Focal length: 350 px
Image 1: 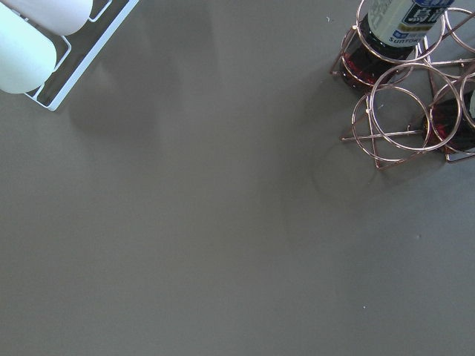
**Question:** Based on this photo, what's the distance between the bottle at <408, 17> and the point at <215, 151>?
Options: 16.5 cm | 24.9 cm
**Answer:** 24.9 cm

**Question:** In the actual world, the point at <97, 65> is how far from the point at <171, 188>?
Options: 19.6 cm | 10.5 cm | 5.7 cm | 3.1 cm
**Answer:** 19.6 cm

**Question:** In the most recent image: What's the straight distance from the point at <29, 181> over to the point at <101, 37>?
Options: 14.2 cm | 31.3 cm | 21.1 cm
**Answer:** 21.1 cm

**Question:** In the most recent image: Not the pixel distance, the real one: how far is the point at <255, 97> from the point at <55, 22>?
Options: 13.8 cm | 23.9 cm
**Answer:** 23.9 cm

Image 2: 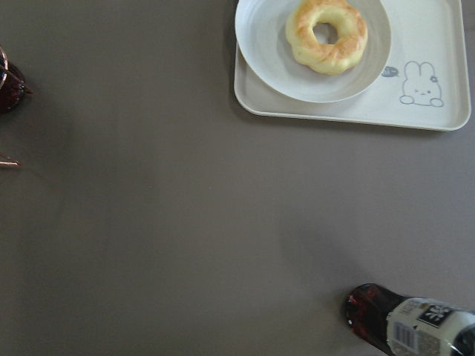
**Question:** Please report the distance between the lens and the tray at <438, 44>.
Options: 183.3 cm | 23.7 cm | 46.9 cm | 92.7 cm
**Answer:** 46.9 cm

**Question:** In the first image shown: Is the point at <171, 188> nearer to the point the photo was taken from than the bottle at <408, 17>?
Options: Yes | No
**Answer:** No

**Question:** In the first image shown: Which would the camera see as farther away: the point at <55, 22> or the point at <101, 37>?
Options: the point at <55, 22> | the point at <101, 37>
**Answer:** the point at <101, 37>

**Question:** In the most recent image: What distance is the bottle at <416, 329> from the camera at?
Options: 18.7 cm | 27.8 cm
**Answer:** 27.8 cm

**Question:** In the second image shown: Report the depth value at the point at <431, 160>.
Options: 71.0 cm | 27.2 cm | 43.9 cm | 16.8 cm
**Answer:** 43.9 cm

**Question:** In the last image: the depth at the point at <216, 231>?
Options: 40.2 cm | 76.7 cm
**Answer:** 40.2 cm

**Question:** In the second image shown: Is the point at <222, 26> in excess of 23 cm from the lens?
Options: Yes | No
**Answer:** Yes

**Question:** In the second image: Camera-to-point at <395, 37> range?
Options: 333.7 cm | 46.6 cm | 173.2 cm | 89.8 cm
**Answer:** 46.6 cm

